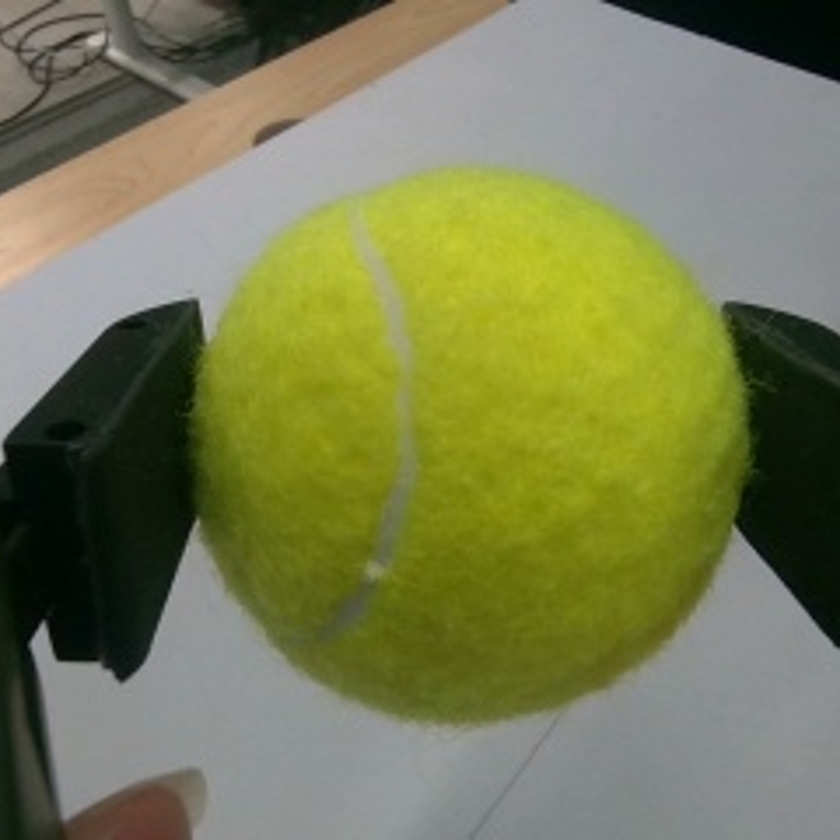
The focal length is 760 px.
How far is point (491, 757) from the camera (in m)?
0.22
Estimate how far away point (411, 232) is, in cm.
8.4
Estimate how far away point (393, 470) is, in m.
0.08
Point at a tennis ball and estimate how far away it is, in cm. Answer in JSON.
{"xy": [474, 442], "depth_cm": 7.7}
